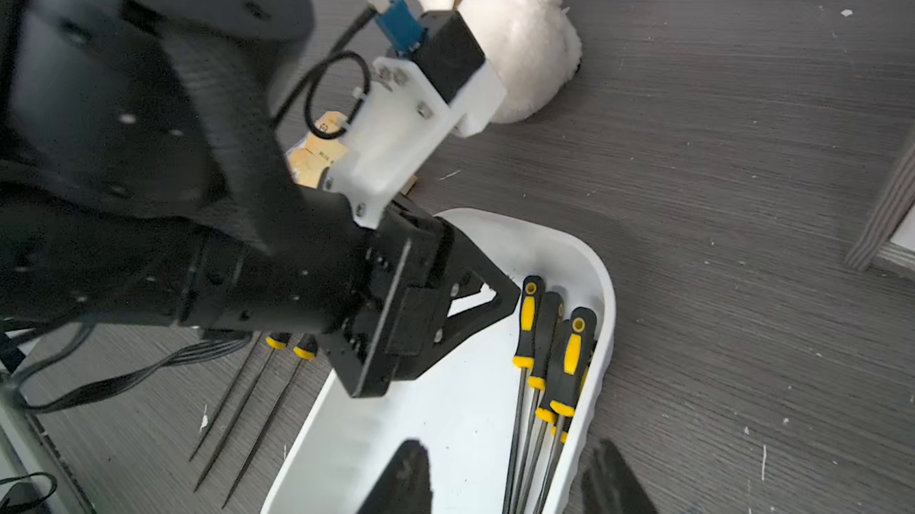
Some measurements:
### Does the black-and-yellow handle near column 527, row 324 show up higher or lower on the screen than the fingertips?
higher

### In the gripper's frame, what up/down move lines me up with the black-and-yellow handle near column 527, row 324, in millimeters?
down: 124 millimeters

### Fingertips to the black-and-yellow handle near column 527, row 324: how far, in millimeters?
220 millimeters

